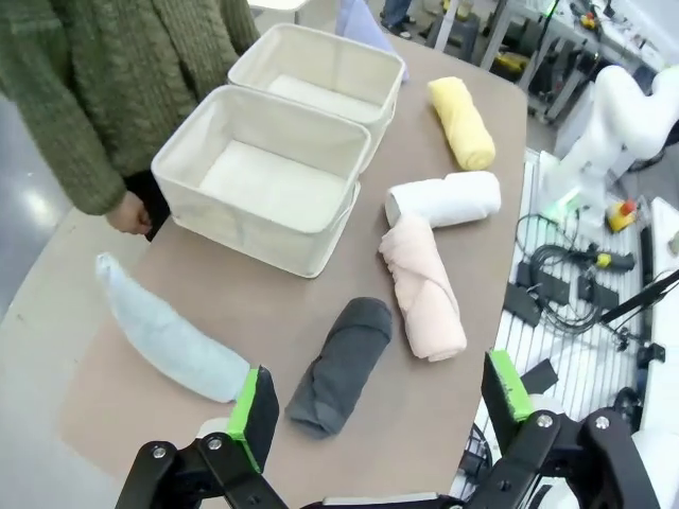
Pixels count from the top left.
Estimate the camera's range to the dark grey towel seen at (321,405). Report lengths in mm.
Answer:
452mm.
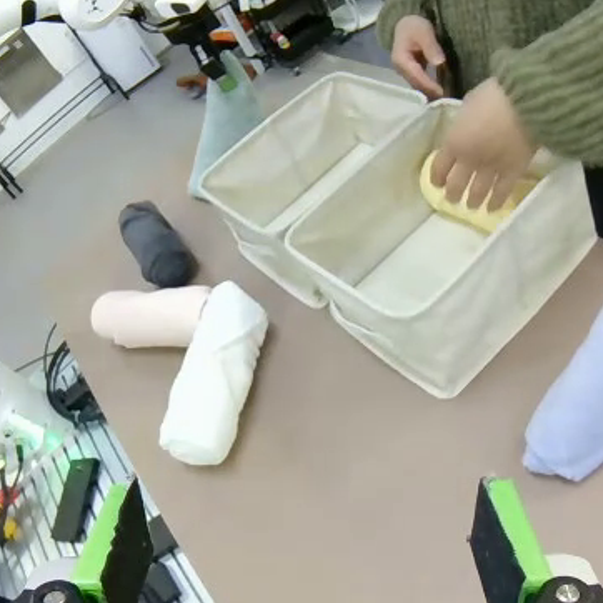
Estimate the camera's range to the white roll seen at (199,432). Report lengths in mm.
Answer:
650mm.
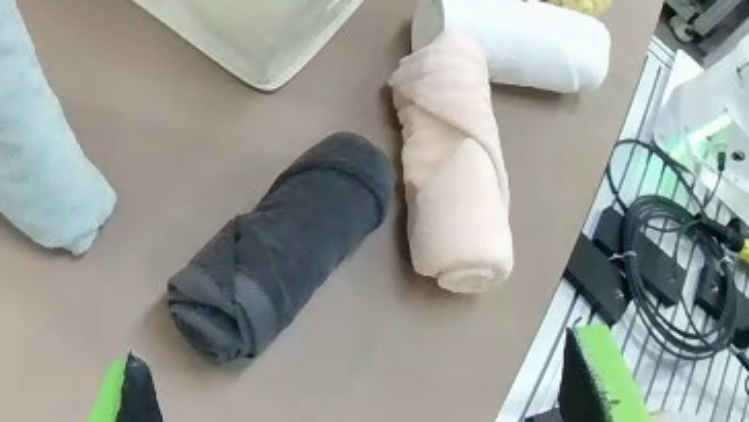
Estimate the camera's range to the dark grey towel seen at (245,287). Report lengths in mm.
Answer:
474mm.
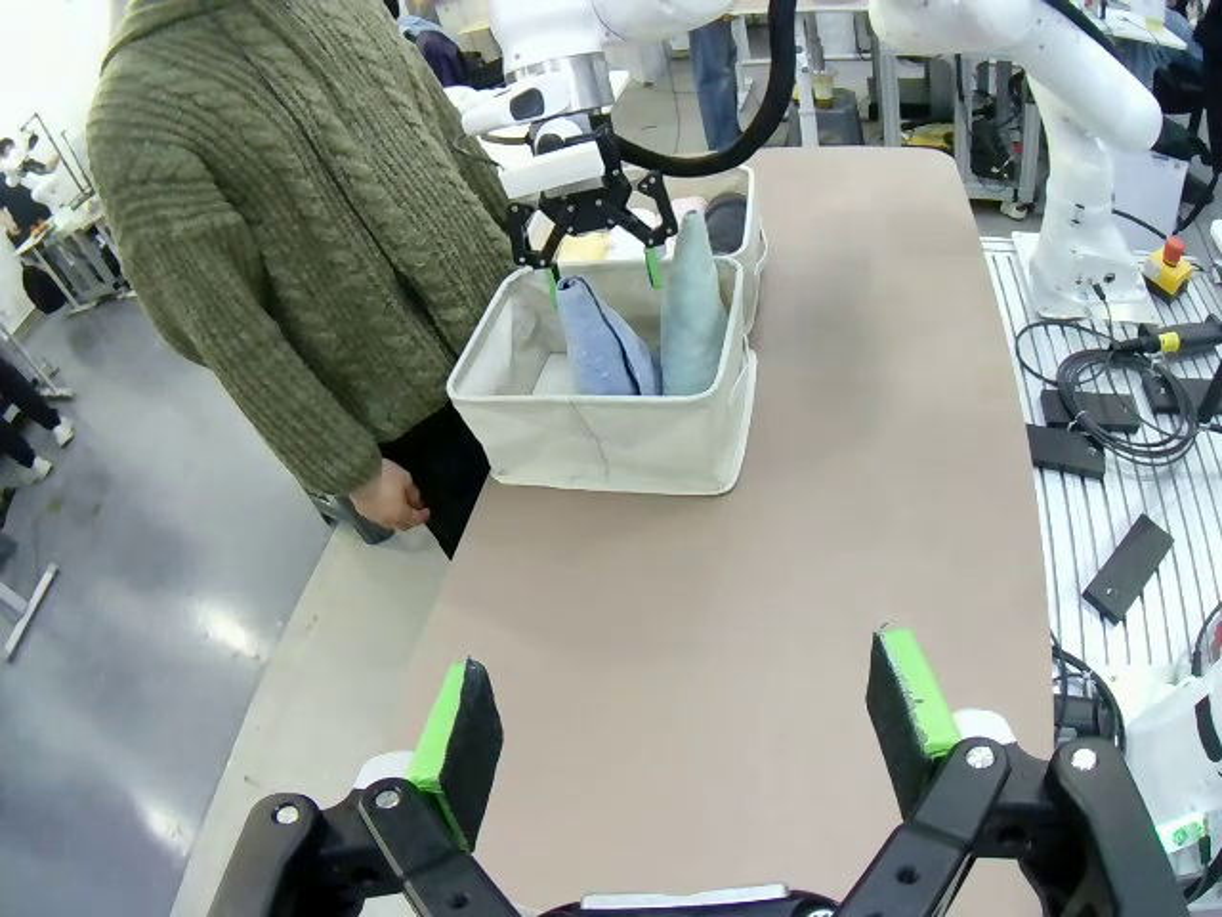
Estimate the camera's range to the blue towel seen at (608,354). Report lengths in mm.
Answer:
636mm.
